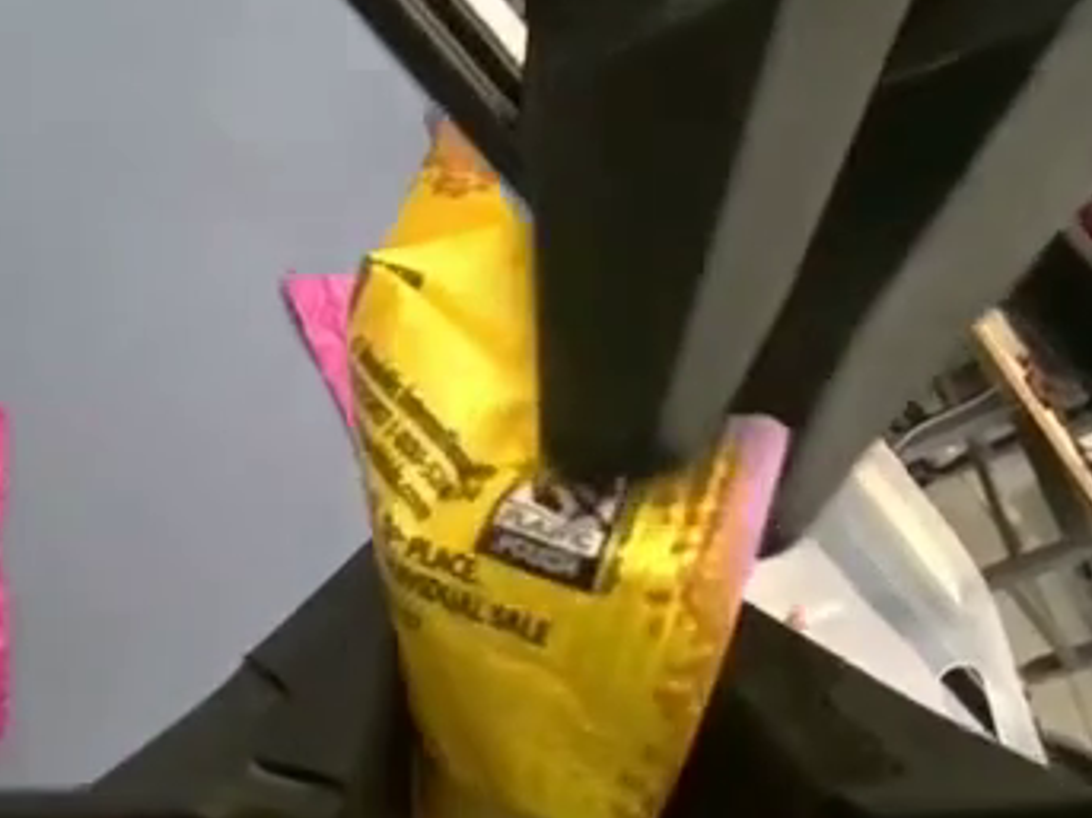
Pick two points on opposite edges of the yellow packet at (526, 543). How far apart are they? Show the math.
Real size ≈ 2.7 cm
Endpoints: (380, 560), (760, 518)
Apparent size = √((760 - 380)² + (560 - 518)²) = 382 px
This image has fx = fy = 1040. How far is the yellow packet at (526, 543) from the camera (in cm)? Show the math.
Distance = focal length · real size / apparent size = 1040 · 2.7 / 382 = 7.4 cm
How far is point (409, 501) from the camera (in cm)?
7.5
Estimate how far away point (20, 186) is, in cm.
24.3
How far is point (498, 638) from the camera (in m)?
0.073
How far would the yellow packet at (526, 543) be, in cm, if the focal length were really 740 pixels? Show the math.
Distance = focal length · real size / apparent size = 740 · 2.7 / 382 = 5.2 cm
